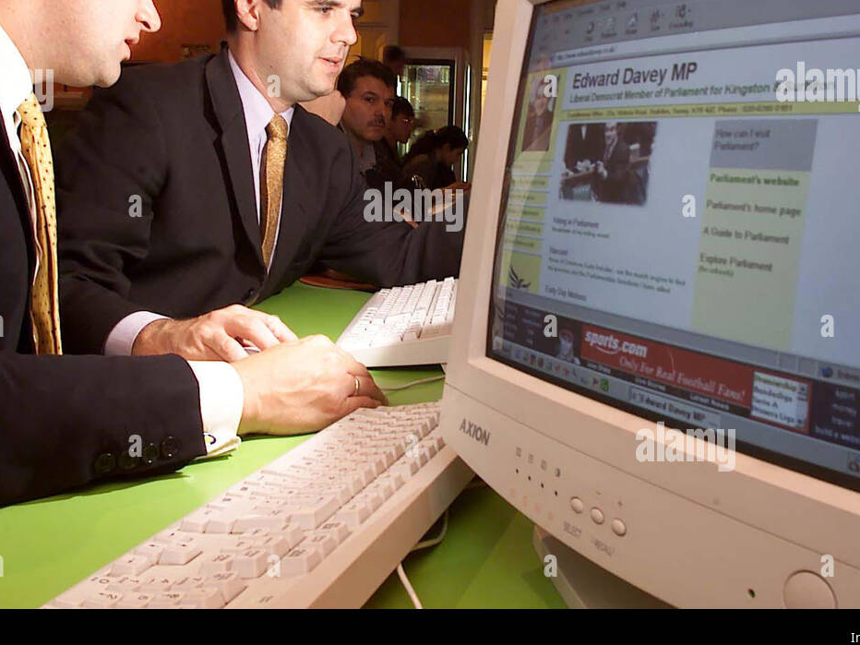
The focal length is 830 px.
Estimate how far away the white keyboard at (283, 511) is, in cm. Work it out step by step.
Opposite edges: (102, 608), (439, 403)
True size: about 29.5 cm
Size in pixels = sqrt((439 - 102)^2 + (608 - 403)^2) = 394 px
Depth = focal length * true size / size in pixels = 830 * 29.5 / 394 = 62.1 cm
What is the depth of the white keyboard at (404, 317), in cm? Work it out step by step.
Opposite edges: (338, 337), (449, 336)
True size: about 17.3 cm
Size in pixels = sqrt((449 - 338)^2 + (337 - 336)^2) = 111 px
Depth = focal length * true size / size in pixels = 830 * 17.3 / 111 = 129.4 cm
